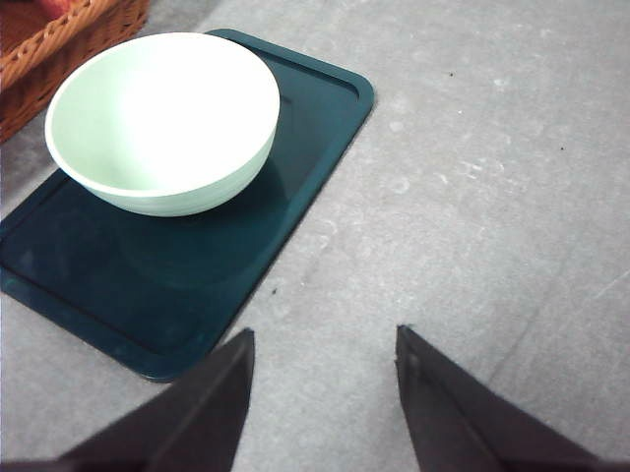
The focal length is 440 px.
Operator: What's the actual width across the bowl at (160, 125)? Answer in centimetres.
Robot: 12.3 centimetres
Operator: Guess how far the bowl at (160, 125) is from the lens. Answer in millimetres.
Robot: 307 millimetres
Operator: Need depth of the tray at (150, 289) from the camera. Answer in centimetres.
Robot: 26.6 centimetres
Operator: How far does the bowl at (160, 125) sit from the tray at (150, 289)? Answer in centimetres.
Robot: 11.6 centimetres
